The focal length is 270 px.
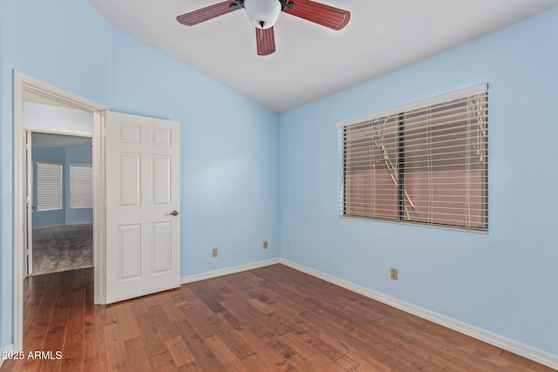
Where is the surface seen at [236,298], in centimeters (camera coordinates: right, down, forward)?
(-47, 126, 305)

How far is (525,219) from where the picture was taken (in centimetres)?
200

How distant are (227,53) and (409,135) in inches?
84.4

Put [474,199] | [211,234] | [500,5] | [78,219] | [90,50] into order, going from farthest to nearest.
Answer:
[78,219]
[211,234]
[90,50]
[474,199]
[500,5]

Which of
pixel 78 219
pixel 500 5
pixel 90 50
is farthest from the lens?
pixel 78 219

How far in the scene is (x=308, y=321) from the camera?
252 cm

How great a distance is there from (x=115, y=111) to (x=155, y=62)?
31.9 inches

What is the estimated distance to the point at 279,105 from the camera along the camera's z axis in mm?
4180

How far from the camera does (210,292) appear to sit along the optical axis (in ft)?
10.6

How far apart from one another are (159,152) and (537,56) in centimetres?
355

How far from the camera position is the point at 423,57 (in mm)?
2564

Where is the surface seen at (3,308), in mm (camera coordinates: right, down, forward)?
(-1929, 859, 1907)

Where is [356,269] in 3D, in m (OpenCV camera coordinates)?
(0.91, 0.99, 3.22)

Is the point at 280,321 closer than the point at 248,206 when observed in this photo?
Yes

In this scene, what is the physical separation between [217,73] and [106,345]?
3128 millimetres

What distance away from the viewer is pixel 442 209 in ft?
8.27

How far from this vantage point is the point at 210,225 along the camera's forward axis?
375 cm

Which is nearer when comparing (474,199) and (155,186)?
(474,199)

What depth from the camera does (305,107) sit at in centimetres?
397

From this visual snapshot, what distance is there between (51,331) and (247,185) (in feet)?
8.60

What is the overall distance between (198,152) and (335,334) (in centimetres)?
266

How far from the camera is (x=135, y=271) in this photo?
306 centimetres

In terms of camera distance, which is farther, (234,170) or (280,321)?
(234,170)
